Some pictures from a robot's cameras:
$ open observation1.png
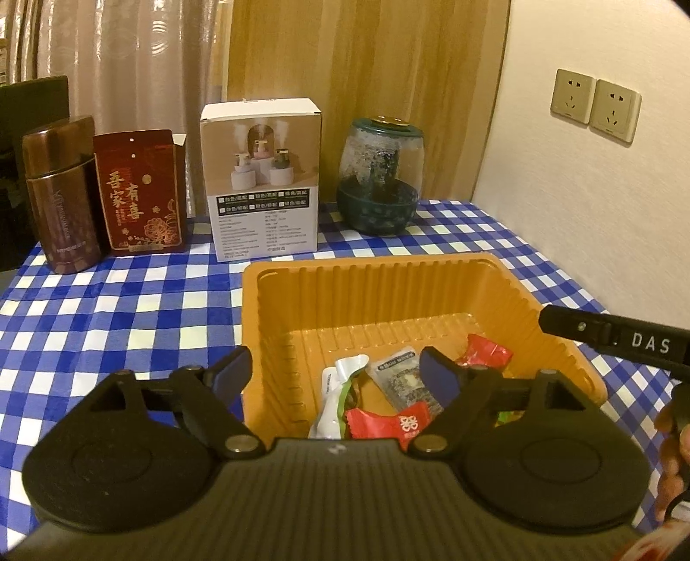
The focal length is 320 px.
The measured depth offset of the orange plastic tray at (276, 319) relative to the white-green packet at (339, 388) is 6.3 cm.
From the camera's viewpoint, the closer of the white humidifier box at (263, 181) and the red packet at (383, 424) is the red packet.
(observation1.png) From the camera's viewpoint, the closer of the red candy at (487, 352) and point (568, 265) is the red candy at (487, 352).
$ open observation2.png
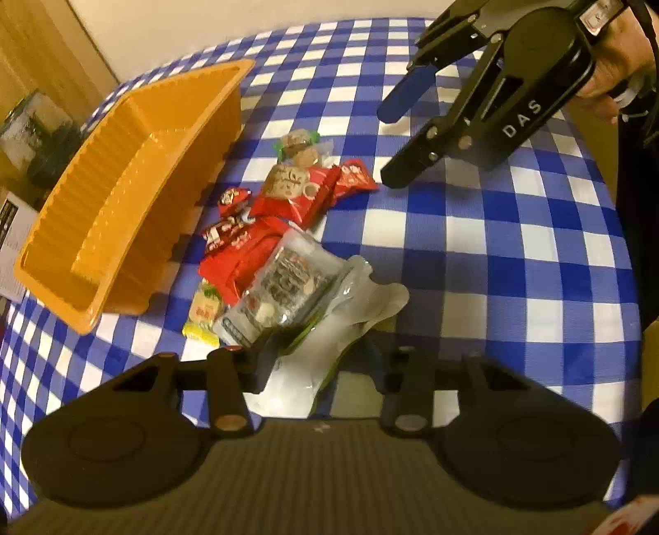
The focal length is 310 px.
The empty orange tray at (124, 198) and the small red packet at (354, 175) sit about 26.0 cm from each other.
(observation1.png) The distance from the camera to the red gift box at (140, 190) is 32.7 cm.
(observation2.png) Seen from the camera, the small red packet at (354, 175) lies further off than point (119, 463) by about 16.8 cm.
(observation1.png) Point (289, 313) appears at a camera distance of 29.7 cm.
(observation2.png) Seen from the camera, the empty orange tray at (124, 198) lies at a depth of 29.1 cm.
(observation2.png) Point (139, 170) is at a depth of 30.7 cm.
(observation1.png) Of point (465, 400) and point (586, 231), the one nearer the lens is point (465, 400).
